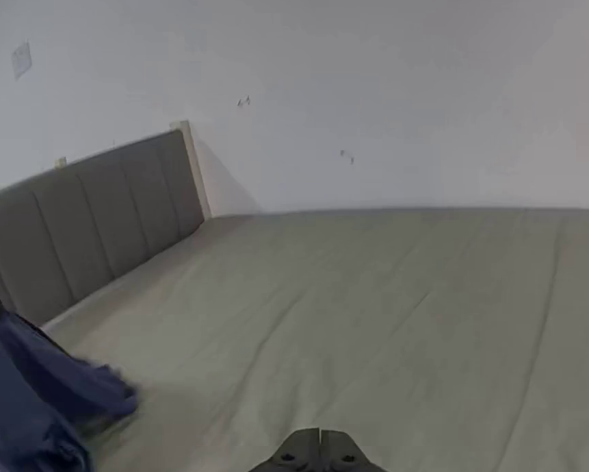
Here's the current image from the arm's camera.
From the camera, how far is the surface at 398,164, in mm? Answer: 1135
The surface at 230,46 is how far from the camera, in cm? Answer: 121.5
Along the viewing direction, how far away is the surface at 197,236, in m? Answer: 1.285
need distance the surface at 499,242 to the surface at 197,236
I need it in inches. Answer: 36.4
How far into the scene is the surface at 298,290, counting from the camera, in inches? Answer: 30.5
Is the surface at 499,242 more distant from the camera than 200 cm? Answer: No
